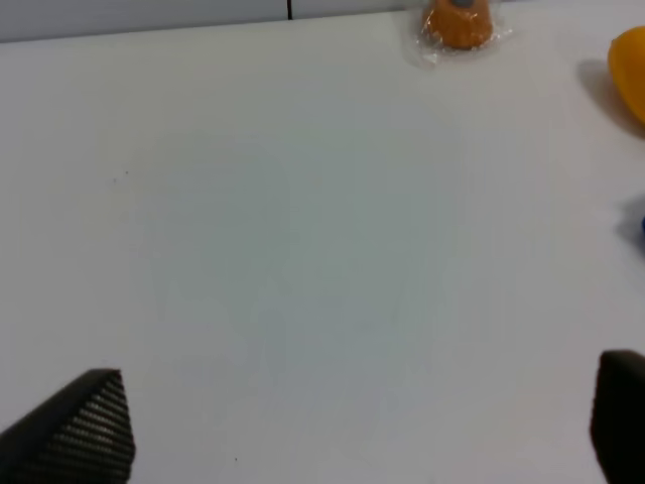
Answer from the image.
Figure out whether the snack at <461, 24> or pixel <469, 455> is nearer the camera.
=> pixel <469, 455>
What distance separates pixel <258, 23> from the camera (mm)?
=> around 546 mm
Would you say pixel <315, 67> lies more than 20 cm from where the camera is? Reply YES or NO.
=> YES
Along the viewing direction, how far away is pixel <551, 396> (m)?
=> around 0.321 m
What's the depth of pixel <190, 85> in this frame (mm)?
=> around 484 mm
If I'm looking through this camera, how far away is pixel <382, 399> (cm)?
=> around 31.3 cm
